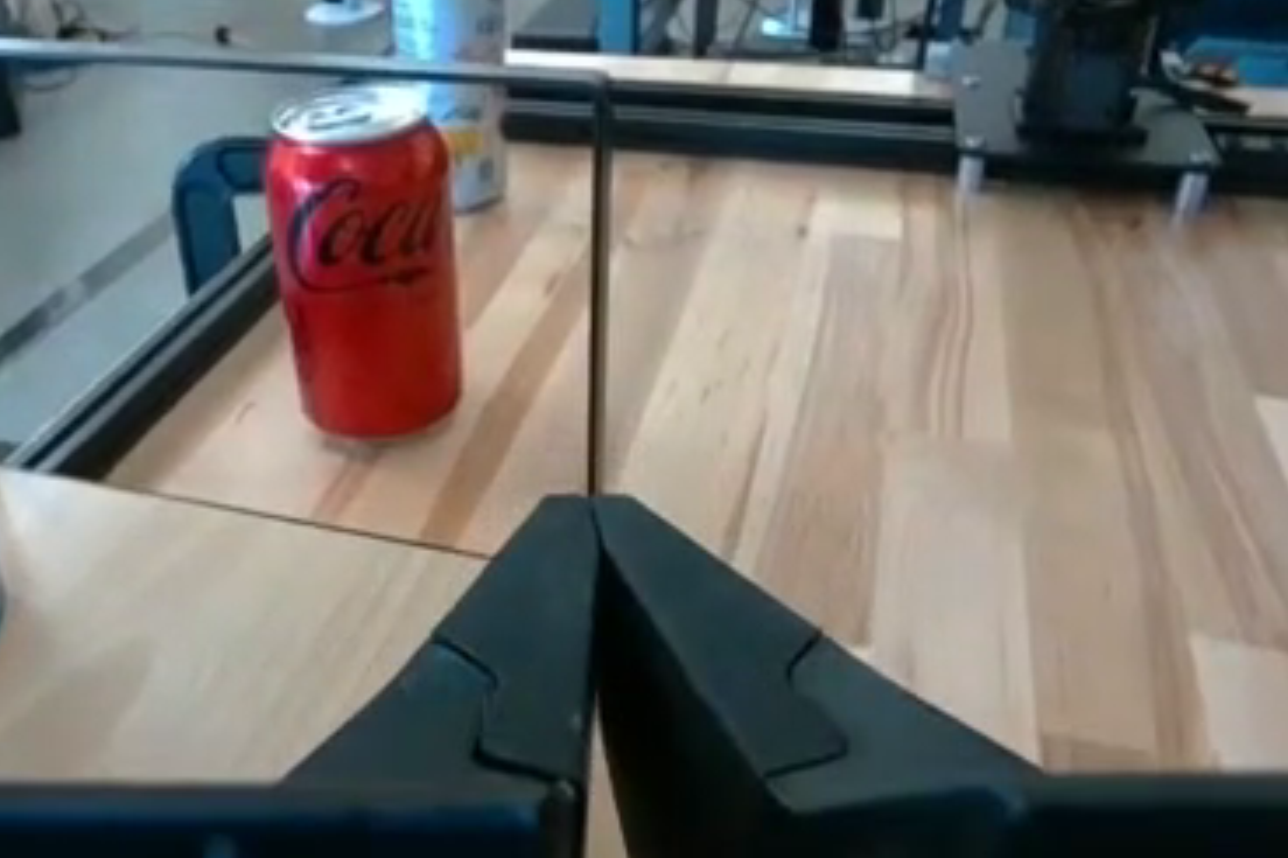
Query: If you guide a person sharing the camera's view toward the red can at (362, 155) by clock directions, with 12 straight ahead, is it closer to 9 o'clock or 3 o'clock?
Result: 9 o'clock
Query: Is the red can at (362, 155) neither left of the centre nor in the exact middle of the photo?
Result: no
